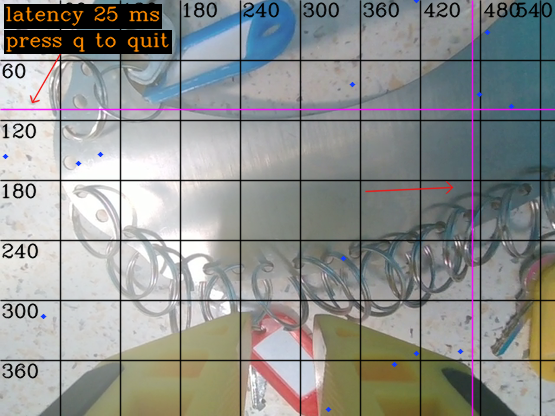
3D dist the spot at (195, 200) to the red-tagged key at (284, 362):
67 mm
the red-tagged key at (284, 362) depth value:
123 mm
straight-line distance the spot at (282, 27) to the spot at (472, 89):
65 mm
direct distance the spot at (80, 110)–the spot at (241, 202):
56 mm
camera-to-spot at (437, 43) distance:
100 mm
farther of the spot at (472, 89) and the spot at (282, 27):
The spot at (472, 89)
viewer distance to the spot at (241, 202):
110 mm
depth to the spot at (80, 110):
101 mm
